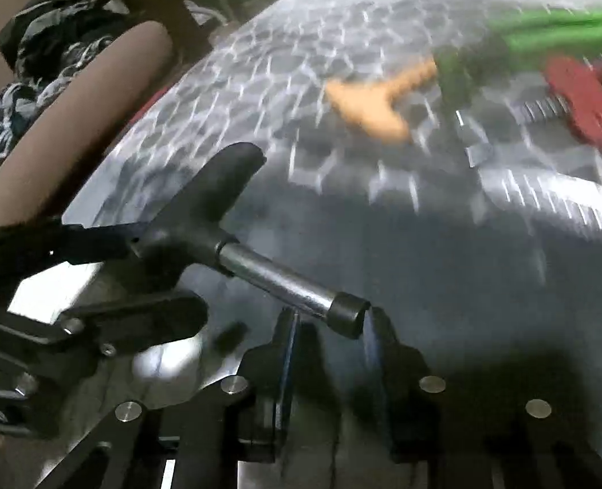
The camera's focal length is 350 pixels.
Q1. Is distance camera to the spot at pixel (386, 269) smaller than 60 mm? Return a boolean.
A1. False

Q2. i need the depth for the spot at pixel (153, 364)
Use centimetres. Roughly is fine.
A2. 16 cm

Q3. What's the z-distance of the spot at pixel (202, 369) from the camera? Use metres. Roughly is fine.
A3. 0.15 m

